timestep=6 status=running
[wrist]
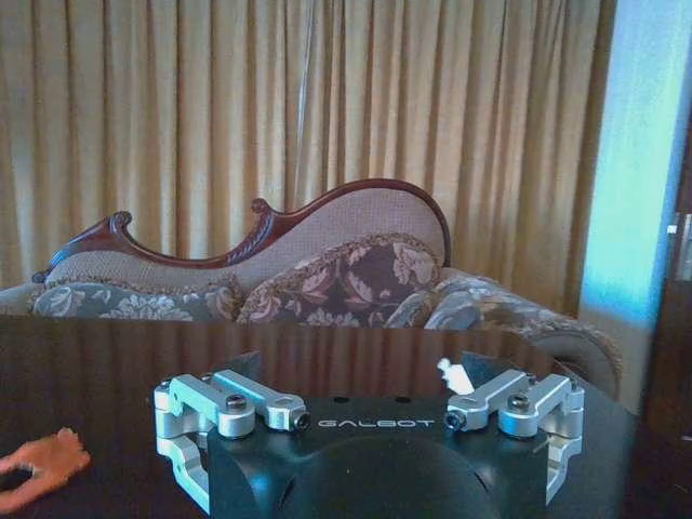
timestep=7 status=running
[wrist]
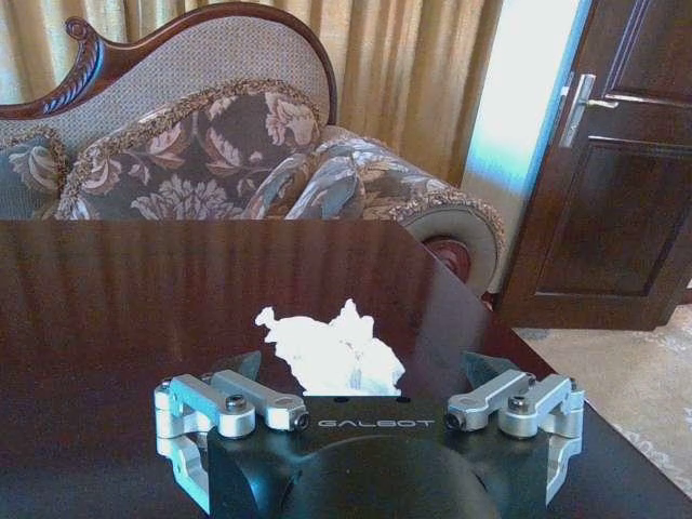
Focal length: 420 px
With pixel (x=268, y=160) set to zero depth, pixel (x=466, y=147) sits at 1.1 meters.
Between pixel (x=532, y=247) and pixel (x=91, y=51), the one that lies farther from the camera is pixel (x=532, y=247).
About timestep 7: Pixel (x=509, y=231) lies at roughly 1.7 meters from the camera.
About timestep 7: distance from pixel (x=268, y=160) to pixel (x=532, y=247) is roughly 1.1 meters
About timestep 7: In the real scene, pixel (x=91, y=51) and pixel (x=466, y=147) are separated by 1.8 meters, point to point.
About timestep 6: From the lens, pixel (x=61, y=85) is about 2.1 meters away.
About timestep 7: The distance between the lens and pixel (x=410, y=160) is 2.3 meters.
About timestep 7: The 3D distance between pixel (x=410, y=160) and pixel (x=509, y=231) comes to 0.8 meters.
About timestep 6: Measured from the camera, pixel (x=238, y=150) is 2.2 meters away.
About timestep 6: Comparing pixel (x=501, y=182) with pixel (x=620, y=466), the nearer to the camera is pixel (x=620, y=466).
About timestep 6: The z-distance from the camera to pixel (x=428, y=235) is 1.7 meters.
